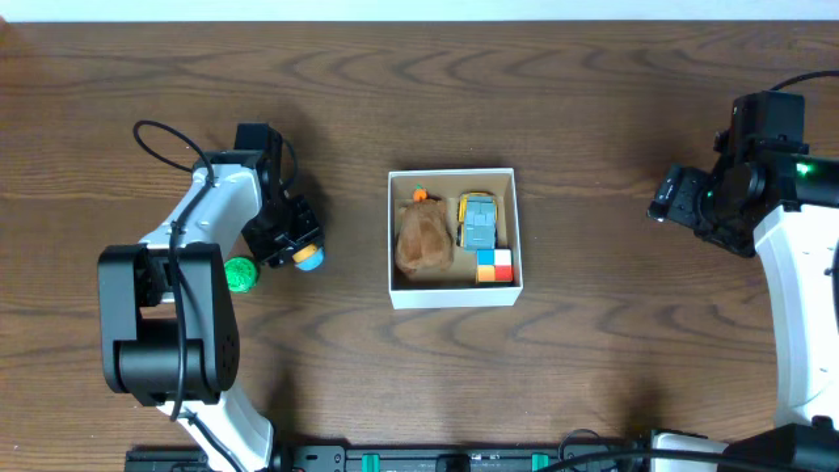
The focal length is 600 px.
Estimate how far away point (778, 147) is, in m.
0.553
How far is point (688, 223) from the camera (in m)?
0.674
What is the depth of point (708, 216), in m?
0.639
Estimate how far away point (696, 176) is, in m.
0.677
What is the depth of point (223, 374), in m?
0.490
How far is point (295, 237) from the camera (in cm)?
82.4
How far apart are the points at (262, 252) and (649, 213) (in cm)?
50.4
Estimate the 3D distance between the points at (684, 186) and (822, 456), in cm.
35.3
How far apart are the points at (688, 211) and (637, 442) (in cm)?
27.9
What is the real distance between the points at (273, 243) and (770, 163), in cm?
58.4
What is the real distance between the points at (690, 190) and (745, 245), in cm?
8.5
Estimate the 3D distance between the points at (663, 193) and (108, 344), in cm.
59.3
